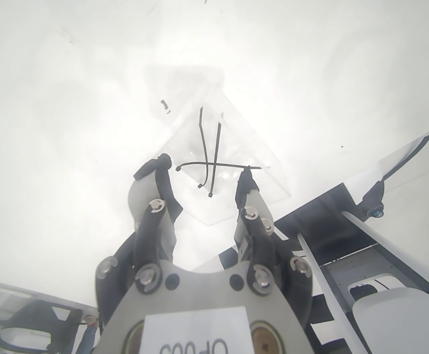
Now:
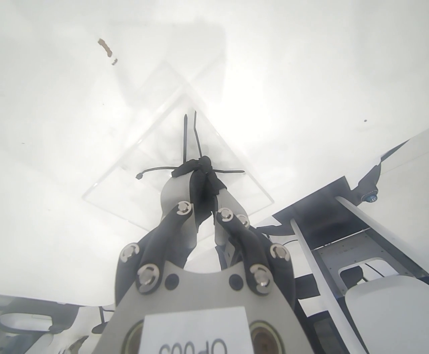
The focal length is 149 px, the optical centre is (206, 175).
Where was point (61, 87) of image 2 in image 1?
[131, 126]
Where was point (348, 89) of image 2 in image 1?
[325, 126]
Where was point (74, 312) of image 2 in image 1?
[73, 330]
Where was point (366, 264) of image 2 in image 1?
[376, 281]
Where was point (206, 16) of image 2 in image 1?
[227, 87]
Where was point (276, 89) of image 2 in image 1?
[274, 126]
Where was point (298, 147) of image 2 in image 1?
[293, 165]
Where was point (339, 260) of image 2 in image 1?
[348, 277]
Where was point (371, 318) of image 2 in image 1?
[379, 331]
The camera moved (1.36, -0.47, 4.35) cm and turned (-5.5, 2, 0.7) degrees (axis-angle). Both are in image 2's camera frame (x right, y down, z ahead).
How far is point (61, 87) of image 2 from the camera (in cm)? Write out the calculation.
Same point in image 1: (131, 126)
Lens distortion: small
With the camera's turn undone = (131, 126) rotated by (5.5, -2, -0.7) degrees = (121, 109)
Shift in x = 121 − 61 = 60 px
Pixels from centre = 121 − 206 = -85 px
Depth = (focal length × move right − pixels from centre × move ahead) / shift = (149 × 1.36 − (-85) × 4.35) / 60 = (202.64 − (-369.75)) / 60 = 572.39 / 60 = 9.5 cm
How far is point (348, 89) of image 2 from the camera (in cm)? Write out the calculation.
Same point in image 1: (325, 126)
Lens distortion: small
With the camera's turn undone = (325, 126) rotated by (5.5, -2, -0.7) degrees = (320, 110)
Shift in x = 320 − 348 = -28 px
Pixels from centre = 320 − 206 = 114 px
Depth = (focal length × move right − pixels from centre × move ahead) / shift = (149 × 1.36 − 114 × 4.35) / (-28) = (202.64 − 495.9) / (-28) = -293.26 / (-28) = 10.5 cm
